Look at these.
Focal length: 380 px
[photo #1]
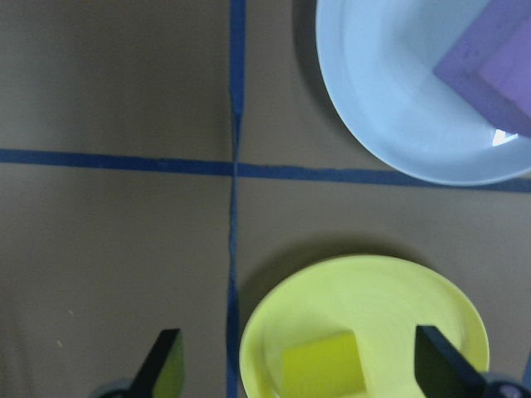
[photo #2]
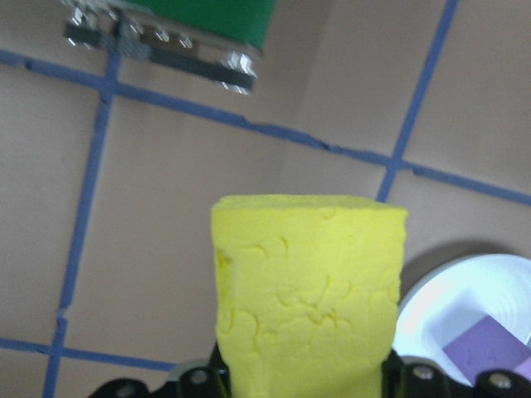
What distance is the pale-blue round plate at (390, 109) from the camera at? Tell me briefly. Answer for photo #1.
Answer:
Looks like 248 millimetres.
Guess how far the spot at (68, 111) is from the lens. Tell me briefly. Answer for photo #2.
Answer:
292 millimetres or so.
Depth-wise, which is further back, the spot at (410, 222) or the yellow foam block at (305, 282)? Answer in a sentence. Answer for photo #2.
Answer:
The spot at (410, 222) is further.
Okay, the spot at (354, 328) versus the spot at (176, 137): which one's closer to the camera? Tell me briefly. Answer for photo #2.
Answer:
The spot at (354, 328), by the look of it.
